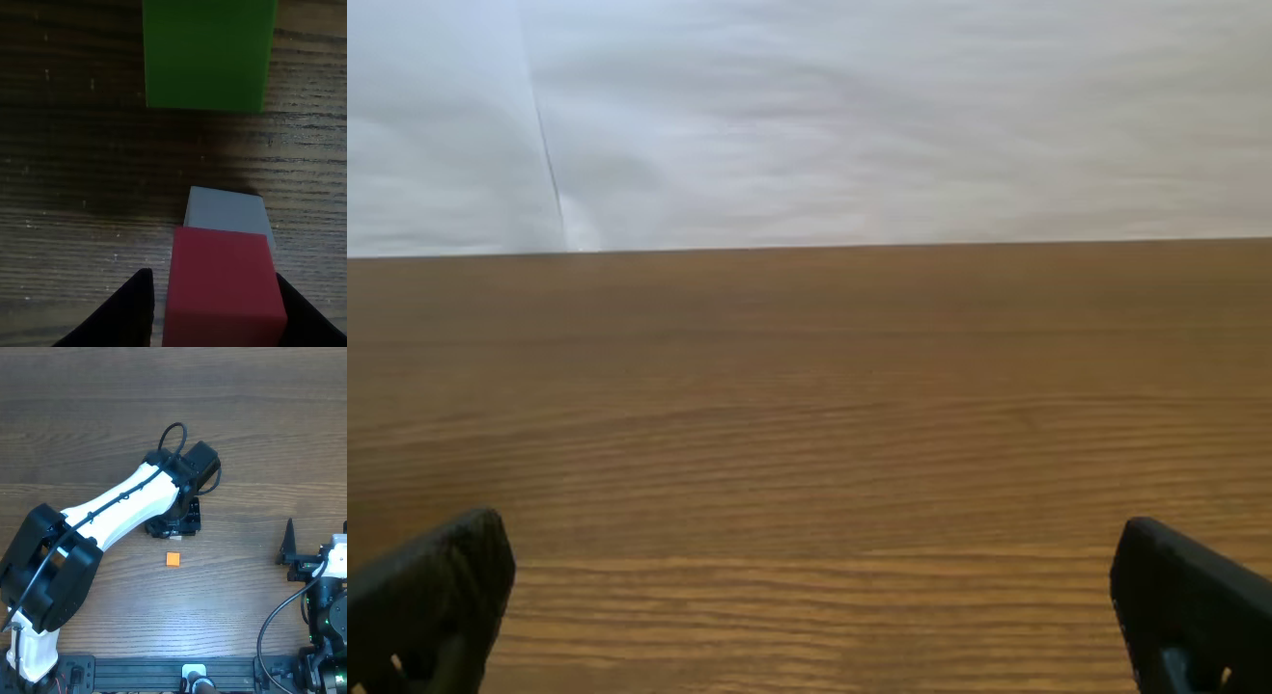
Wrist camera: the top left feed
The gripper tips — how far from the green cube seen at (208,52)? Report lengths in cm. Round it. ~7 cm
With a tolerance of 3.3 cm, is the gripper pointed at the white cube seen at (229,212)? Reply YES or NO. YES
